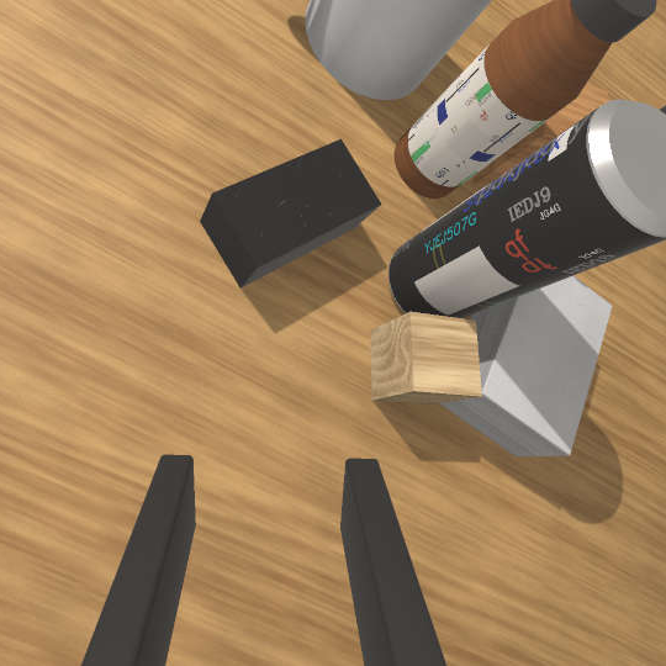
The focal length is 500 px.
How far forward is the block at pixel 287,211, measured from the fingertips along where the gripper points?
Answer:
About 15.3 cm.
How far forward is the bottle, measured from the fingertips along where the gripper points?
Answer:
About 16.0 cm, forward only.
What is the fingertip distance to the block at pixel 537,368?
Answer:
20.3 cm in a straight line.
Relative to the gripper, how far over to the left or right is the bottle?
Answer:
For the bottle: 11.0 cm right.
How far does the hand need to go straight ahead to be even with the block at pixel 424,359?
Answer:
12.5 cm more.
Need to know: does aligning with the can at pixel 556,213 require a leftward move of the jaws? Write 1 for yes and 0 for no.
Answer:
0
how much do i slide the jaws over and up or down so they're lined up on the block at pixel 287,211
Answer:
Translate 0.7 cm right and 4.6 cm up.
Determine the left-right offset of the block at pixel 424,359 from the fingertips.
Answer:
Maybe 7.2 cm right.
